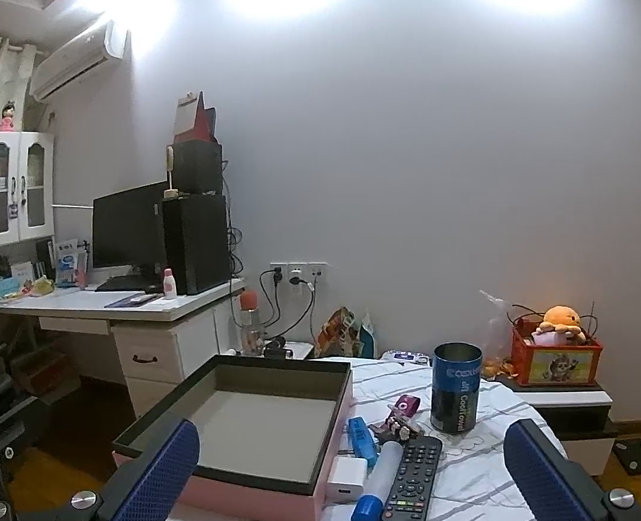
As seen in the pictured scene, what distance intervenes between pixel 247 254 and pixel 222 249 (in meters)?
0.132

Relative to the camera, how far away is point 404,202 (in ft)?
4.462

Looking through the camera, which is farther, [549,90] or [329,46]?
[329,46]

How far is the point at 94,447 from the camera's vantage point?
1382 mm

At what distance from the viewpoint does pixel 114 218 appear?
155.4 centimetres

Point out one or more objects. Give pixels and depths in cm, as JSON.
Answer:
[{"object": "white charger", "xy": [347, 479], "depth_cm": 32.2}, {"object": "blue cap", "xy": [367, 512], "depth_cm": 27.1}, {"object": "dark blue can", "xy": [455, 396], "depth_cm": 40.8}, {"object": "pink clip", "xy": [404, 416], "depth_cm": 43.8}, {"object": "black remote", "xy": [413, 485], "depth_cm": 31.2}, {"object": "nightstand", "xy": [564, 399], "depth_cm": 97.0}]

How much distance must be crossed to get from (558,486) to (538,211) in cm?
141.4

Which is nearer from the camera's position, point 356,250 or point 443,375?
point 443,375

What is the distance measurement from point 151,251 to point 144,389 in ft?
2.013

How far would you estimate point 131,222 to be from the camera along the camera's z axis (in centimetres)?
152.1

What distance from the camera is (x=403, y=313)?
1.406 m

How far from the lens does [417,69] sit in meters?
1.287

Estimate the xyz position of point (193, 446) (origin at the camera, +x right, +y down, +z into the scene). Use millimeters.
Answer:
(-41, 56, 99)

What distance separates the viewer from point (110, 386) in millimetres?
2003

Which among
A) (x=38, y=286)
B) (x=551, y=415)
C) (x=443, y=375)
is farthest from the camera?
(x=38, y=286)

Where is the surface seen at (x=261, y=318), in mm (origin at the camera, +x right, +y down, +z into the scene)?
(-259, 251, 1576)

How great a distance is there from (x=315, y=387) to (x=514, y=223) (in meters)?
1.085

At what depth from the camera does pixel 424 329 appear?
139.0cm
